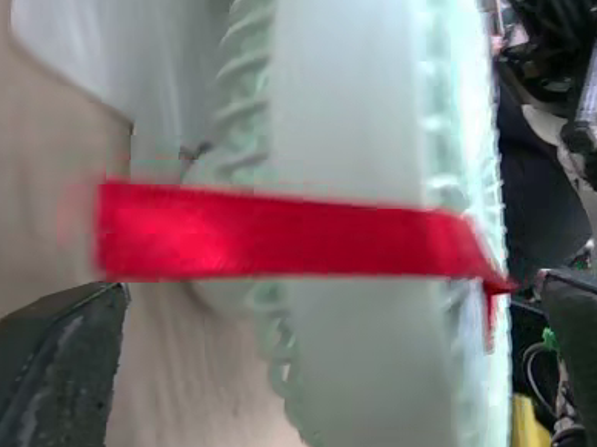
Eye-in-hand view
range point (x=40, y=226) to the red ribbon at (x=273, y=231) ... 6.7 centimeters
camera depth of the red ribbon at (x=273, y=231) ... 7.9 centimeters
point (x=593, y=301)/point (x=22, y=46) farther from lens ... point (x=22, y=46)
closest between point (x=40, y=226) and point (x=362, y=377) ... point (x=362, y=377)
